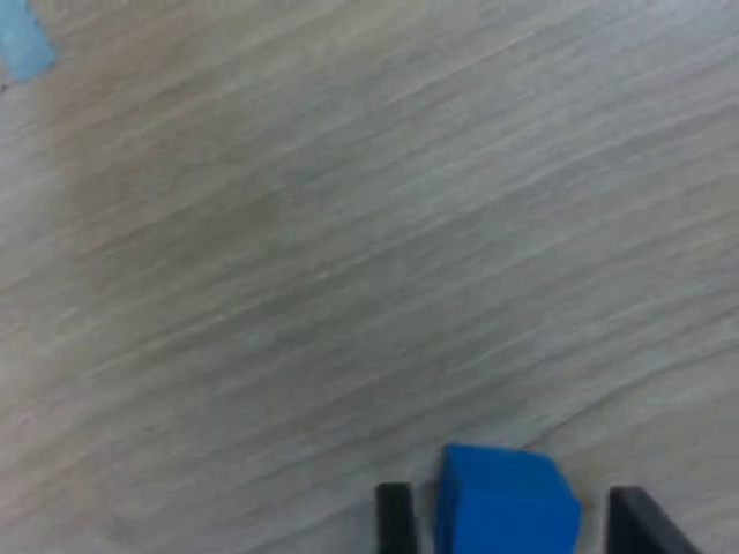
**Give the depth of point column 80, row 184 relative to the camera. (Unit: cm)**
16.3cm

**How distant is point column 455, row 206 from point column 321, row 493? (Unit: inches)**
3.0in

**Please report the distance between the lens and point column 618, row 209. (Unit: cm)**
16.2cm

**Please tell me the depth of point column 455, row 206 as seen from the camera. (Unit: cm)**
16.2cm

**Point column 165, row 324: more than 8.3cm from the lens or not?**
Yep

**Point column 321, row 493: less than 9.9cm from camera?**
Nope

